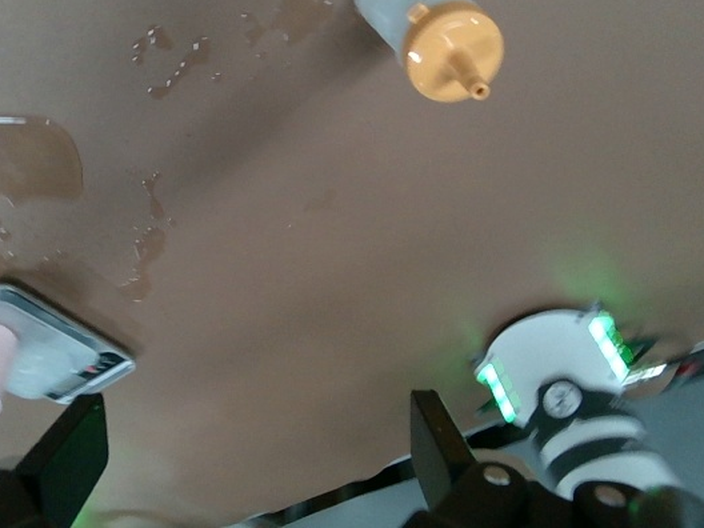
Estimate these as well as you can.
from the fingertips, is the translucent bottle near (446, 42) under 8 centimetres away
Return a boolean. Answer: False
